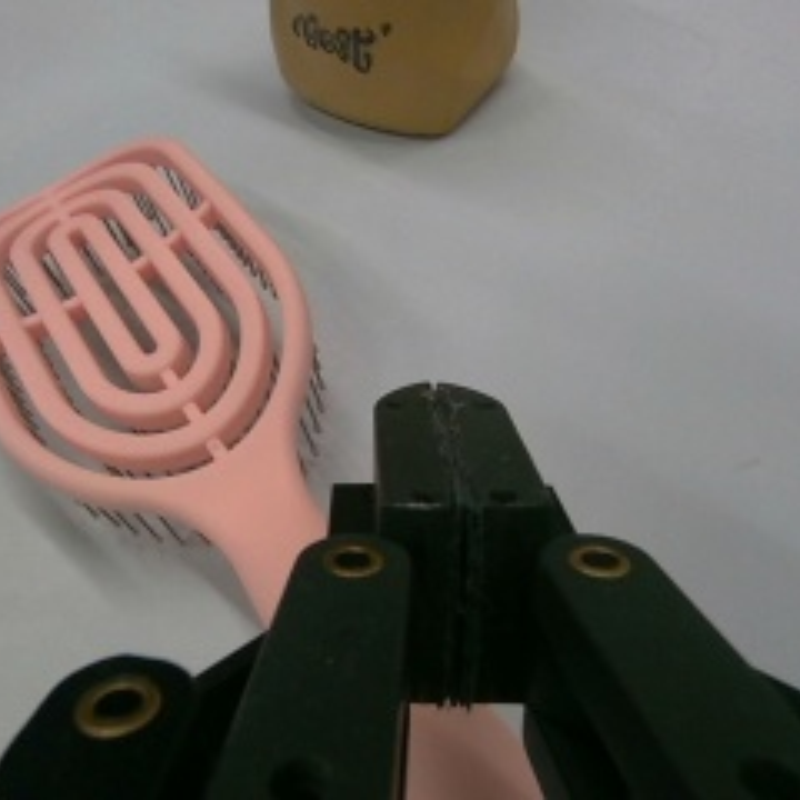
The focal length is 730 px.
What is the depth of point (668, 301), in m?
0.191
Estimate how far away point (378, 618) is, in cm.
6.3
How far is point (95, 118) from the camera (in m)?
0.271
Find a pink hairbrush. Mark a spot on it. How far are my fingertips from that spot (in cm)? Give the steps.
Where the fingertips would meet: at (429, 441), depth ≈ 11.2 cm
Pink hairbrush: at (121, 298), depth ≈ 17.3 cm
Forward = object depth − fingertip depth = 17.3 − 11.2 = 6.1 cm
Right of the fingertips ≈ -6.9 cm
Down from the fingertips ≈ -3.1 cm
Straight-line distance = √(forward² + right² + down²) = √(6.1² + (-6.9)² + (-3.1)²) = 9.7 cm
